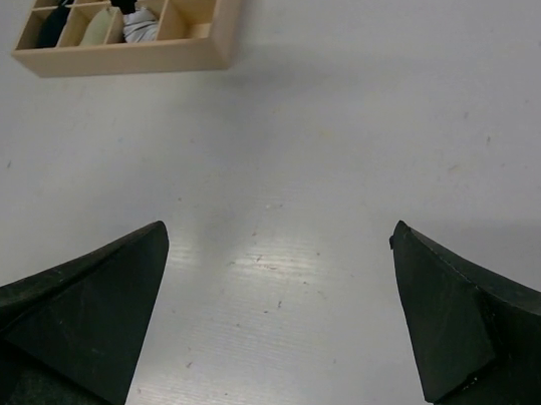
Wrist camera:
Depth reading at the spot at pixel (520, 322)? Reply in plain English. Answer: Maybe 6.5 centimetres.
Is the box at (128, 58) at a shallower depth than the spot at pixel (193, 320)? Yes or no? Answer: No.
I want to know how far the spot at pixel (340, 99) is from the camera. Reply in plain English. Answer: The depth is 45.5 centimetres.
